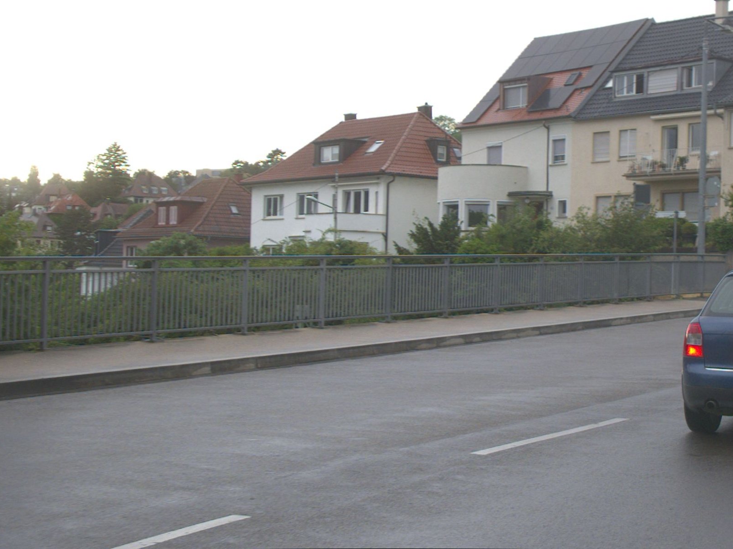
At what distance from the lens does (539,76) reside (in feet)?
253

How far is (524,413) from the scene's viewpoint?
558 inches

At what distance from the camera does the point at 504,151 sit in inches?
3088

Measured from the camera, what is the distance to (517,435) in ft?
41.1

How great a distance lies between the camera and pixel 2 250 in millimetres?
20121

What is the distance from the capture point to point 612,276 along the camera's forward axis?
36966mm

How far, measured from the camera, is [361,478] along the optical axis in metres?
10.1

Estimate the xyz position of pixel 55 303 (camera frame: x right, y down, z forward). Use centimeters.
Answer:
(-403, 37, 2038)

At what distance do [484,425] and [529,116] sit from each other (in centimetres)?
6398

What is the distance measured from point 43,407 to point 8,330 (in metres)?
5.08

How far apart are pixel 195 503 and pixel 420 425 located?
437 cm

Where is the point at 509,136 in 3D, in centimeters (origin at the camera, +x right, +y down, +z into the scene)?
(711, -683, 7782)

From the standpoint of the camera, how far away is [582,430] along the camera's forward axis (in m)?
12.9

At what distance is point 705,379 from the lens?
468 inches

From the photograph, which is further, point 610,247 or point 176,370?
point 610,247

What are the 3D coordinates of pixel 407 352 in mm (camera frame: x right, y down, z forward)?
(588, 1118, 22501)

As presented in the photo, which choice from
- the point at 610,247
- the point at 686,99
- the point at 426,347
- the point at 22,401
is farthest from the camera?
the point at 686,99

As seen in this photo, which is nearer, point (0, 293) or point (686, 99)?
point (0, 293)

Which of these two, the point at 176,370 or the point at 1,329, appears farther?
the point at 1,329

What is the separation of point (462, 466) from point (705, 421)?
2.53m

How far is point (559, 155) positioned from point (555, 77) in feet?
15.1

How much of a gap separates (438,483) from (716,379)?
2772 mm

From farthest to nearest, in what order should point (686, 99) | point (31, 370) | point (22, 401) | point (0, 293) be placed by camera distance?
point (686, 99)
point (0, 293)
point (31, 370)
point (22, 401)
